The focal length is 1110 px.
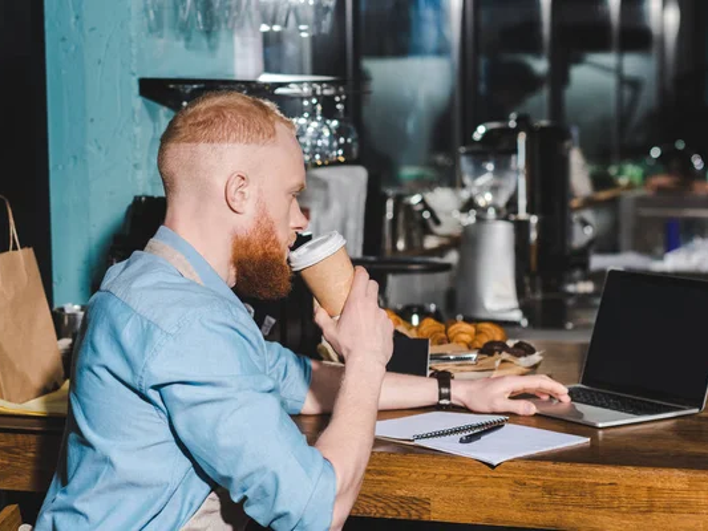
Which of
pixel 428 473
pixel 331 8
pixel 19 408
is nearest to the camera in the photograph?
pixel 428 473

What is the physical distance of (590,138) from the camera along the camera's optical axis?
9.11 metres

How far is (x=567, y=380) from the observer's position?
2.39 metres

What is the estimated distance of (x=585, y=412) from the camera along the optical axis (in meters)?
2.07

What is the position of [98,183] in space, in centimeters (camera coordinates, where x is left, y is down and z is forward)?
(68, -22, 294)

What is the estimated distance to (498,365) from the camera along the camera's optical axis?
231 centimetres

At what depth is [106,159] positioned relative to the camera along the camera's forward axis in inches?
116

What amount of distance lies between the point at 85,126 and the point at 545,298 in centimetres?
179

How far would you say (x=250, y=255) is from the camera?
5.35 ft

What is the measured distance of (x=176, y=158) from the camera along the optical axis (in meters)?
1.61

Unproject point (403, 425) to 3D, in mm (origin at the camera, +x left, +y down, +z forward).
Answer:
(-88, 286, 1980)

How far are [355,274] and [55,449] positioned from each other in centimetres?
67

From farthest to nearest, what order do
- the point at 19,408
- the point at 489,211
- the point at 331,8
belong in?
the point at 489,211
the point at 331,8
the point at 19,408

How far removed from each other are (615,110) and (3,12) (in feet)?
23.0

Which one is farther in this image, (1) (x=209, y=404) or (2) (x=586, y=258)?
(2) (x=586, y=258)

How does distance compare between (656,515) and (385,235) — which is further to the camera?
(385,235)

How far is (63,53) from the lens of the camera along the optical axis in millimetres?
2916

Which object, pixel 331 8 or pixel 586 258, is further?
pixel 586 258

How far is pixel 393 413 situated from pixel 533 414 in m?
0.26

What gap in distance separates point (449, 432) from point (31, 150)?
156cm

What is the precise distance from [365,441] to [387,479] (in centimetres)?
25

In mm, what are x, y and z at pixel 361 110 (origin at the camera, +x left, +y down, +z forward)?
(-51, -990, 7086)

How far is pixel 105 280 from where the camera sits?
1.60 meters
